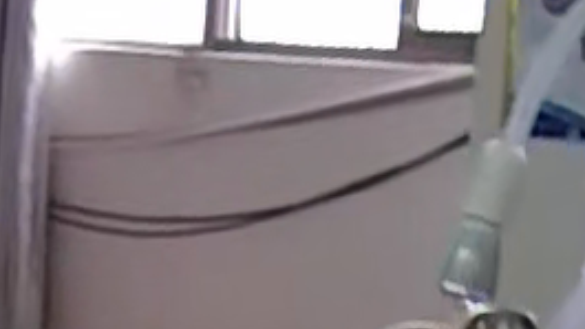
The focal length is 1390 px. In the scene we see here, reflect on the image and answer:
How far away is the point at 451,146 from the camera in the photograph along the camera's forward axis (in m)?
2.92

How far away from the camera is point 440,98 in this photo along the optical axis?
9.510 feet

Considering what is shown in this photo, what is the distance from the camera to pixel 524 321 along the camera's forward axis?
103.9 cm

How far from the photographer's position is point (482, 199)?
1010 millimetres
